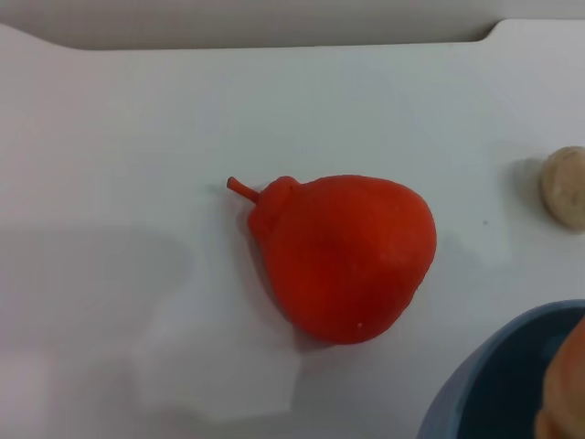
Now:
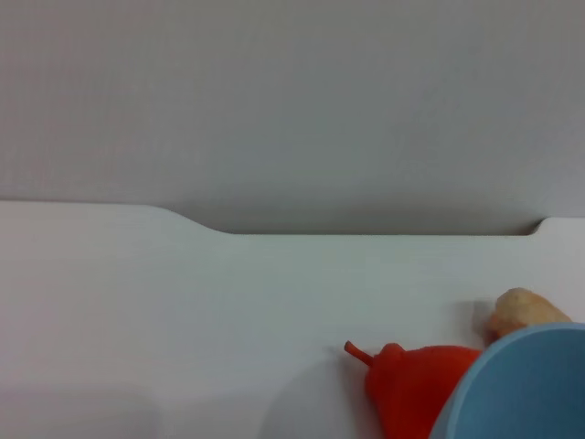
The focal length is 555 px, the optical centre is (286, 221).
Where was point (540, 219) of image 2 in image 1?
[496, 22]
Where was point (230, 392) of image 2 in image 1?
[74, 244]
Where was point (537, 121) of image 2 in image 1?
out of view
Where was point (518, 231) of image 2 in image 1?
[469, 37]
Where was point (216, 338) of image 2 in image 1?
[56, 181]
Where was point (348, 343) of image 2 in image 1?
[232, 179]
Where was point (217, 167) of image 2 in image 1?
out of view
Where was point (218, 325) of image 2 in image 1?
[60, 164]
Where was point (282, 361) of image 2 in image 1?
[148, 204]
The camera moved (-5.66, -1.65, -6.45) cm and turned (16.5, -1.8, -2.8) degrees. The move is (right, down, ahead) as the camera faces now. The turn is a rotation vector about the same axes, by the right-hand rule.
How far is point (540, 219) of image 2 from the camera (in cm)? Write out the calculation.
In image 1: (496, 22)
Lens distortion: small
With the camera's turn undone = (496, 22) rotated by (-16.5, 1.8, 2.8) degrees = (509, 199)
Shift in x = 509 - 540 = -31 px
Pixels from centre = 509 - 286 = 223 px
Depth = (focal length * move right - pixels from centre * move ahead) / shift = (555 * (-5.66) - 223 * (-6.45)) / (-31) = (-3141.3 - (-1438.35)) / (-31) = -1702.95 / (-31) = 54.9 cm
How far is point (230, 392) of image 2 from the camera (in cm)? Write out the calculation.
In image 1: (74, 244)
Lens distortion: small
With the camera's turn undone = (74, 244) rotated by (-16.5, 1.8, 2.8) degrees = (78, 399)
Shift in x = 78 - 230 = -152 px
Pixels from centre = 78 - 286 = -208 px
Depth = (focal length * move right - pixels from centre * move ahead) / shift = (555 * (-5.66) - (-208) * (-6.45)) / (-152) = (-3141.3 - 1341.6) / (-152) = -4482.9 / (-152) = 29.5 cm
